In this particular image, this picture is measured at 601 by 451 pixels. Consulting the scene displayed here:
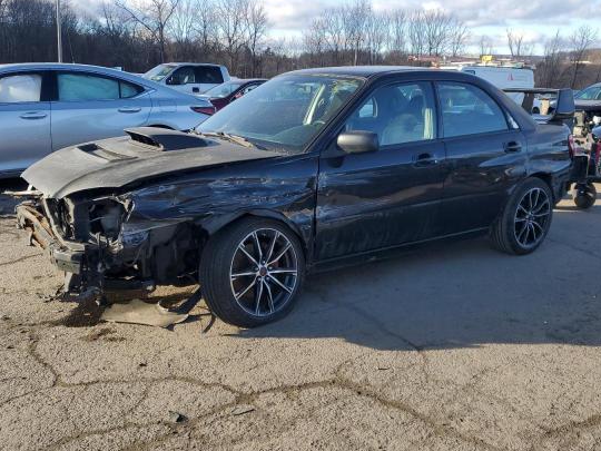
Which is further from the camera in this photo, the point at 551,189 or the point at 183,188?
the point at 551,189

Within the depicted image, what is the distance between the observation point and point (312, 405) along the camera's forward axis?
10.3 feet

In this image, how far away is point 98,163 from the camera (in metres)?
4.02

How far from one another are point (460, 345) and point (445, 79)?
2372 mm

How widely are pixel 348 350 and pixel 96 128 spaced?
18.1 feet

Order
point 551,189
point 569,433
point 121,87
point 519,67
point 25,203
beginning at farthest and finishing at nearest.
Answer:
1. point 519,67
2. point 121,87
3. point 551,189
4. point 25,203
5. point 569,433

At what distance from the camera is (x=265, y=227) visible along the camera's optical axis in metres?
3.96

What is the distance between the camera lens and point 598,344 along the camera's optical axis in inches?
157

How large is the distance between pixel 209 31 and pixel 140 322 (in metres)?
45.9

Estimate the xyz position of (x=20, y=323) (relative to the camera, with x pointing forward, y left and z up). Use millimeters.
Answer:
(4005, 1855, -649)

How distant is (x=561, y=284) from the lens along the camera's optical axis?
509 centimetres

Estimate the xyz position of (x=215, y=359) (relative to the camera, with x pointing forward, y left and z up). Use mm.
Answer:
(3596, 507, -795)

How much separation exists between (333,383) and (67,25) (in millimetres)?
61751

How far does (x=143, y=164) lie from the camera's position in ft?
12.6

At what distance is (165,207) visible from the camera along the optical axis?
3626 millimetres

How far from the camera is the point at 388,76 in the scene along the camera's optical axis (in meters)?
4.76

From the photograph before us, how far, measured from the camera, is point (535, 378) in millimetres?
3500

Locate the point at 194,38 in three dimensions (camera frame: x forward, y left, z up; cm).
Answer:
(4713, 832, 1463)

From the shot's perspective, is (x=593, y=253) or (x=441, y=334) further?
(x=593, y=253)

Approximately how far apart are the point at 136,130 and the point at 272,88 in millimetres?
1268

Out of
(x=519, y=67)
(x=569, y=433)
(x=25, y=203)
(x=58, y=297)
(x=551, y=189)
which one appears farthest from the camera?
(x=519, y=67)

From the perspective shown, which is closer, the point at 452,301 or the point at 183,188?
the point at 183,188

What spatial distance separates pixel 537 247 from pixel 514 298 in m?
1.46
